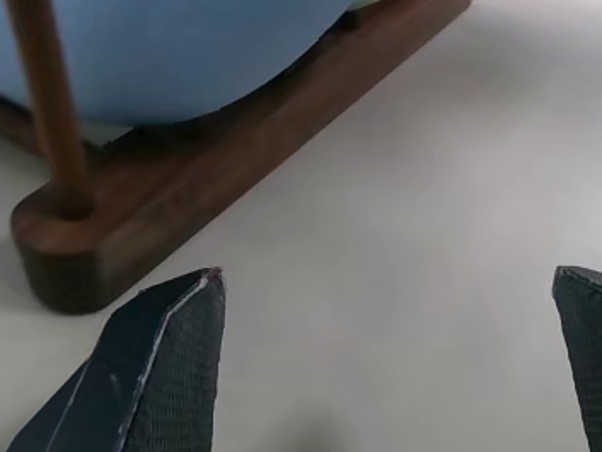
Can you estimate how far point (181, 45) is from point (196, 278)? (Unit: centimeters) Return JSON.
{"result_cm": 5}
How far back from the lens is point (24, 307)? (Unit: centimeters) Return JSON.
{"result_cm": 15}
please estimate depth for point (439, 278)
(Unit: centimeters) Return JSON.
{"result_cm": 17}
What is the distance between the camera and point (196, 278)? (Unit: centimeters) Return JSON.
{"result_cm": 10}
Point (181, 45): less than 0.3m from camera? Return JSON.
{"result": true}
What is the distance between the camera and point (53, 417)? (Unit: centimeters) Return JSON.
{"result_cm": 7}
